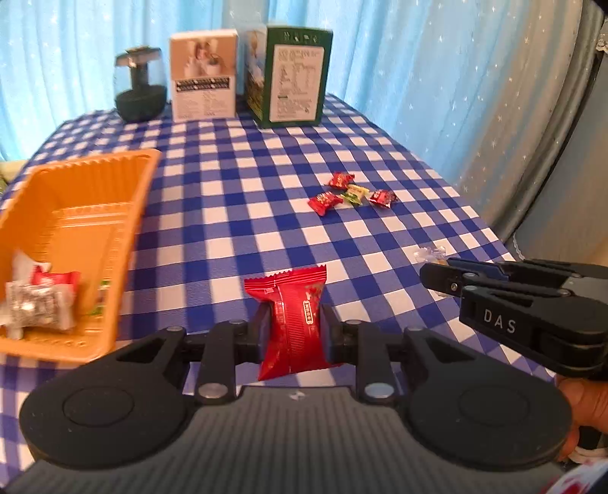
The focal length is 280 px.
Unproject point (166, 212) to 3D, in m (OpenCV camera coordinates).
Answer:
(-0.163, -0.035, 0.327)

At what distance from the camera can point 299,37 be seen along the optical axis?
0.397 metres

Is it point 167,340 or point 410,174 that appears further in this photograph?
point 410,174

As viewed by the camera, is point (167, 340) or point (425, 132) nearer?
point (167, 340)

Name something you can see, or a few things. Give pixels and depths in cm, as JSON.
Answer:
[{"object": "orange tray", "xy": [148, 179], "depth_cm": 27.1}, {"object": "red snack packet", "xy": [294, 323], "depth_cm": 14.4}]

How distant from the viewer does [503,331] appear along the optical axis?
0.103m

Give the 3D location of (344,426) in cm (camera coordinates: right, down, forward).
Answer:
(1.0, 3.8, 4.8)

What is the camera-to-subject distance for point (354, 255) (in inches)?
12.41

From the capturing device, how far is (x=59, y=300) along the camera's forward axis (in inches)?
7.44

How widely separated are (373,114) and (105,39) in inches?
36.25

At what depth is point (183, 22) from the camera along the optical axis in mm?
599

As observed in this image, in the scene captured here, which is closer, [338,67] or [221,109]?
[221,109]

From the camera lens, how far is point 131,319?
0.738 ft

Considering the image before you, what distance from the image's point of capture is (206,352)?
7.7cm

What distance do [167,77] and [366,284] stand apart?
1.931 ft

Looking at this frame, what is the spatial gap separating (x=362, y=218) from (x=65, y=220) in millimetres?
408

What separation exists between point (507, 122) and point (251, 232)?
44.27 inches

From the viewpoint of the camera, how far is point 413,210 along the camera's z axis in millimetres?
387
